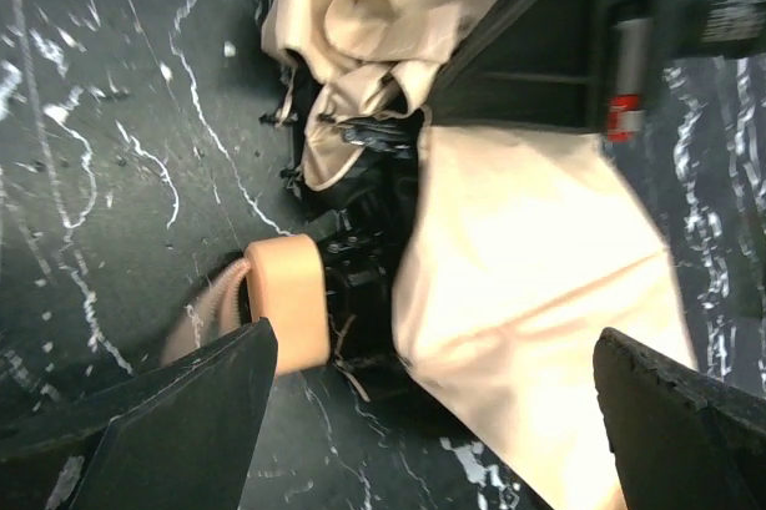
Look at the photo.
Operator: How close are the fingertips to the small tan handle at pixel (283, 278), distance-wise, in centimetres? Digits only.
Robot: 7.2
